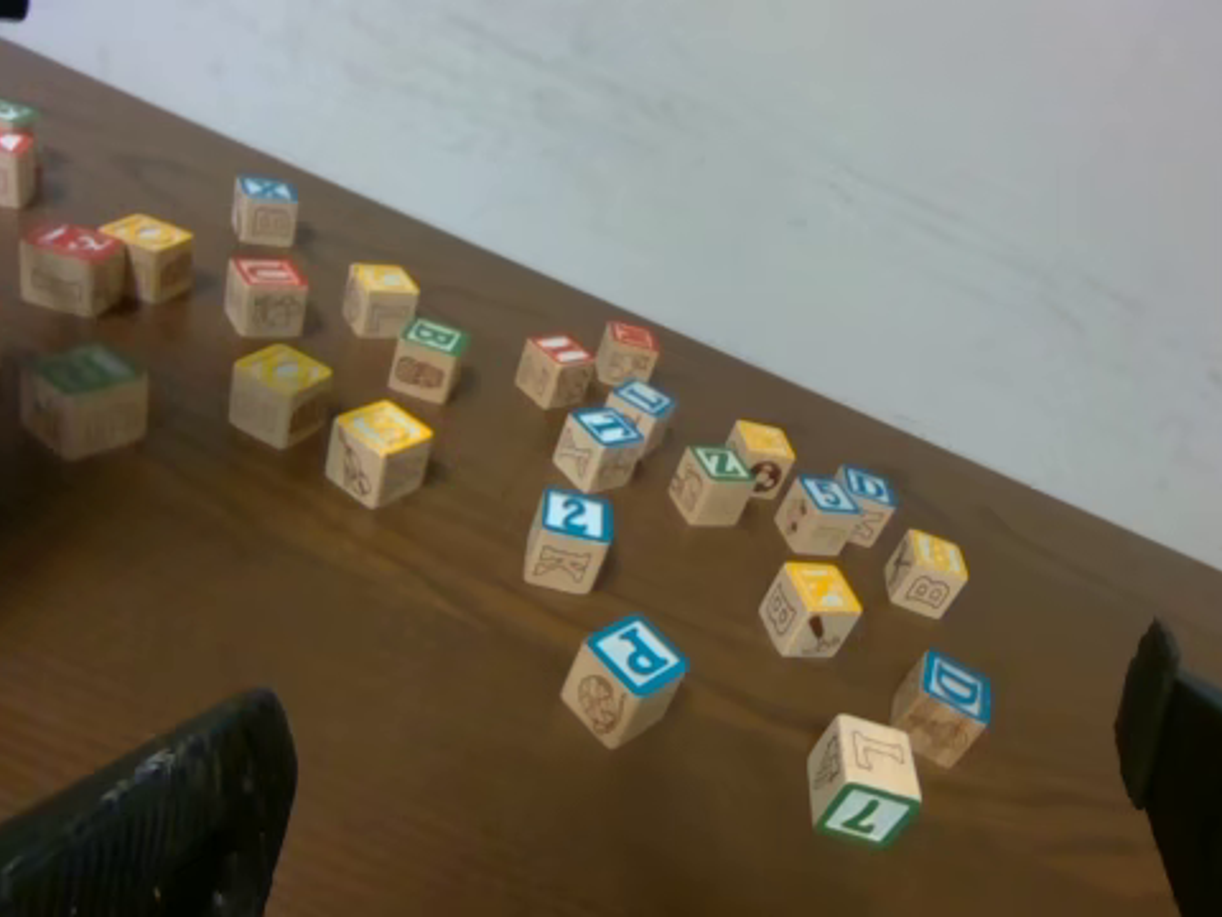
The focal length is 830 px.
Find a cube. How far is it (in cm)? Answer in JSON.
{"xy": [630, 671], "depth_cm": 28.9}
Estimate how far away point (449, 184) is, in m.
0.606
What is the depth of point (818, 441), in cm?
56.3
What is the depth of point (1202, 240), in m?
0.535
